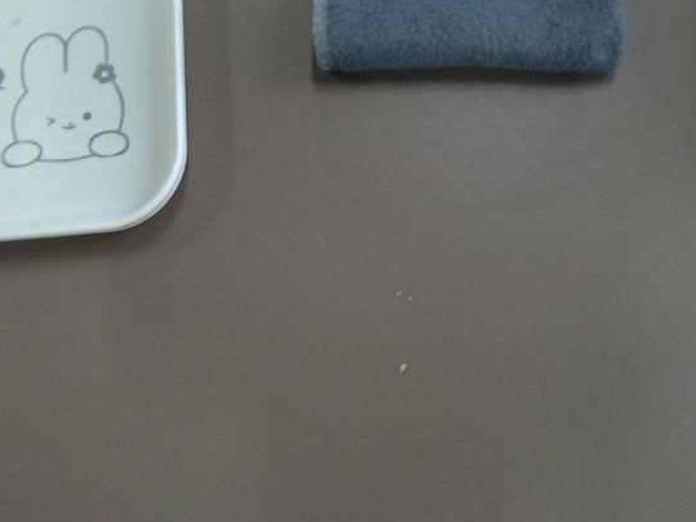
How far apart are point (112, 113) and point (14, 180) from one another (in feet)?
0.175

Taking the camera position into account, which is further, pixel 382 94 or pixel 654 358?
pixel 382 94

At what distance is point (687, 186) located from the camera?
23.1cm

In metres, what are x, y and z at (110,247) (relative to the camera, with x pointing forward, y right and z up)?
(0.256, -0.102, 0.006)

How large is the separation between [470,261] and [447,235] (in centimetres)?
1.4

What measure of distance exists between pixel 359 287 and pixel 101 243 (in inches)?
4.49

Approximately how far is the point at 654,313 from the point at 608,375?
0.029 metres

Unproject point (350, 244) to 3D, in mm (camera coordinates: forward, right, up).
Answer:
(244, 1, 7)

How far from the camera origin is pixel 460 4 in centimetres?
24.1

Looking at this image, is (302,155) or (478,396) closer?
(478,396)

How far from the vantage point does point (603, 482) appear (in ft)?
0.715

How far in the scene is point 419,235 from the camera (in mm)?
241

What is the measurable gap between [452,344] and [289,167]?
99 mm

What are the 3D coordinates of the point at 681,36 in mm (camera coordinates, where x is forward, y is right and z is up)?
(241, 133, 89)

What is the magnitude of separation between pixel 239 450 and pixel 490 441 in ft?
0.321

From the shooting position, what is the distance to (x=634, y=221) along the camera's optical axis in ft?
0.760

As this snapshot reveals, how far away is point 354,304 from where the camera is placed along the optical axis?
0.240 meters

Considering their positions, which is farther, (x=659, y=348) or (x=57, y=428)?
(x=57, y=428)

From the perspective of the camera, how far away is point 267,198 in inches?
9.89

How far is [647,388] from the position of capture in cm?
22.1

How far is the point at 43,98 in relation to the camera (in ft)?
0.886
